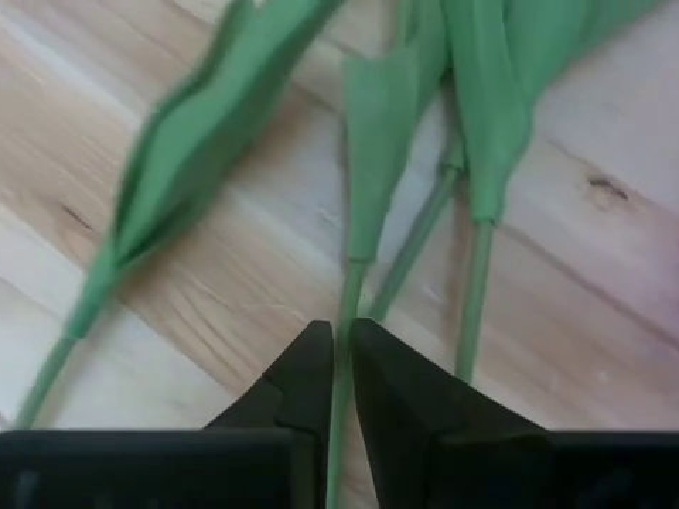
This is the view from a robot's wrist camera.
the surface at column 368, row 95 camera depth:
4.7 in
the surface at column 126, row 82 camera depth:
5.0 in
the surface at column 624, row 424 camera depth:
4.6 in
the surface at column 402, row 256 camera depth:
4.8 in
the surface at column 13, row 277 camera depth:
4.7 in
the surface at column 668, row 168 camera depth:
4.9 in
